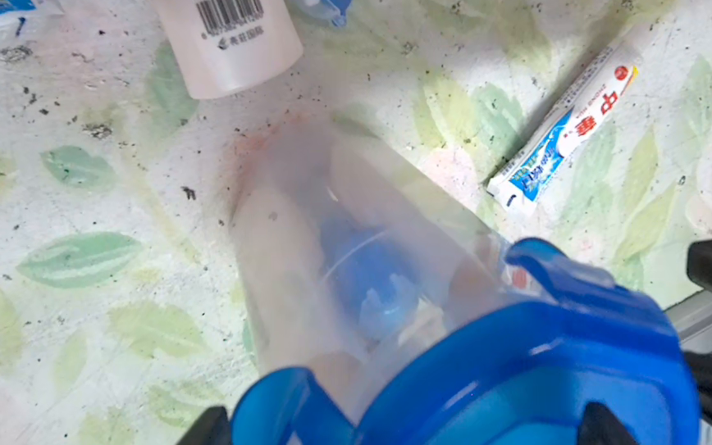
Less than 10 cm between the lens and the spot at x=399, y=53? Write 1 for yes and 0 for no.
0
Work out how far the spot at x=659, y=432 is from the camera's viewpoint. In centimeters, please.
Approximately 10.6 cm.
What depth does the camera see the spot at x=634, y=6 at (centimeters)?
Approximately 24.2 cm.
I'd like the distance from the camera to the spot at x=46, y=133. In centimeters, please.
Approximately 18.9 cm.
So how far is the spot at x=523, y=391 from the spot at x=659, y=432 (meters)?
Approximately 0.034 m.
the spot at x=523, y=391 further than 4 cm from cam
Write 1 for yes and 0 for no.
1
